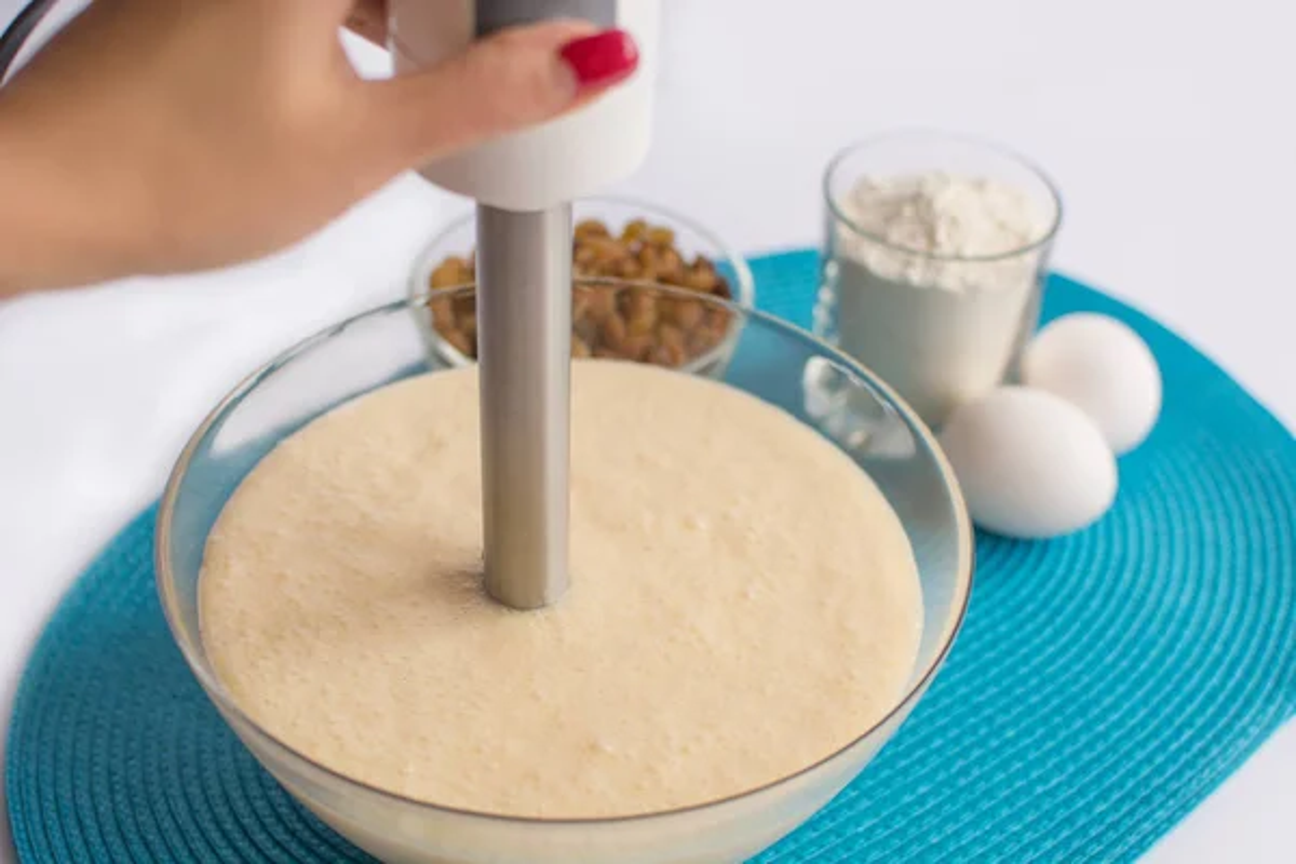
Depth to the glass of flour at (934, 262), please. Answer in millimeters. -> It's 882 mm away.
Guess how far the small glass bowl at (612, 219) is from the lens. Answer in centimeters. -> 97.5 cm.
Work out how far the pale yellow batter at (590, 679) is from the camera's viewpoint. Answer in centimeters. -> Close to 67.7 cm.
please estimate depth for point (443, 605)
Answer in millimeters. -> About 699 mm.
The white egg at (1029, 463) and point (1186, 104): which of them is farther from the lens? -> Farther: point (1186, 104)
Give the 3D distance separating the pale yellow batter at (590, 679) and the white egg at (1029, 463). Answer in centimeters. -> Around 22.8 cm.
